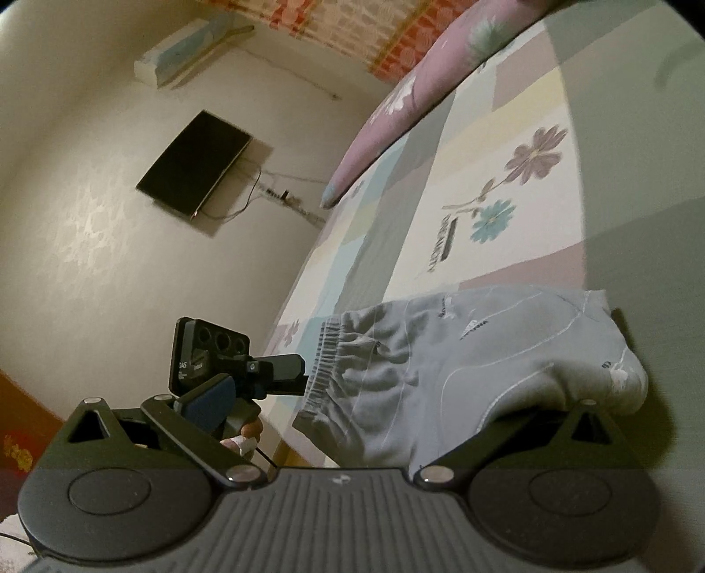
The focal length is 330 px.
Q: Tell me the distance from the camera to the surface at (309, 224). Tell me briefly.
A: Maybe 2.09 m.
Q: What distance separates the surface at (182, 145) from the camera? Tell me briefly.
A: Approximately 1.73 m.
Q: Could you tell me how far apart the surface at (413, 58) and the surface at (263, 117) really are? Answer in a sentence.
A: They're about 1.26 m apart.
